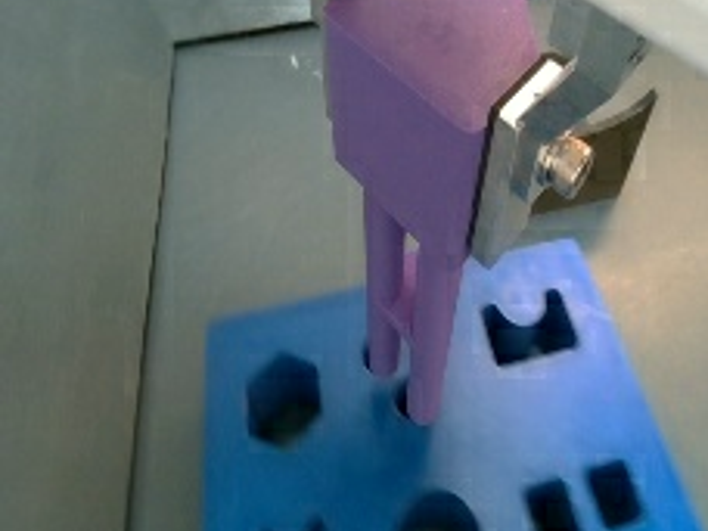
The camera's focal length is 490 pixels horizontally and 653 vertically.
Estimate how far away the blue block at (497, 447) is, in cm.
24.6
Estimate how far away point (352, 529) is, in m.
0.23
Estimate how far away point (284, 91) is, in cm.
45.6
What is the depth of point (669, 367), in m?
0.32
